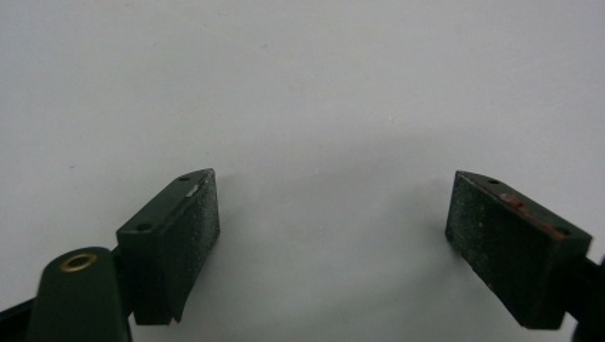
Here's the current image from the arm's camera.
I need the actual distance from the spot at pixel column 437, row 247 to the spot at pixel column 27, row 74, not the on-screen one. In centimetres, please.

19.3 centimetres

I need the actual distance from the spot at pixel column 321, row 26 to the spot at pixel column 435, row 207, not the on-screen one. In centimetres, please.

10.6 centimetres

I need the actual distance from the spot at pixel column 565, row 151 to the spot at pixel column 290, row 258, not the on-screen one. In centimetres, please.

11.6 centimetres

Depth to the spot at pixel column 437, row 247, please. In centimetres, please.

10.6 centimetres

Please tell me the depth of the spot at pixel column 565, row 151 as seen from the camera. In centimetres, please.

12.2 centimetres

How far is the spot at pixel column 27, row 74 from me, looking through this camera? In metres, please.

0.144 metres

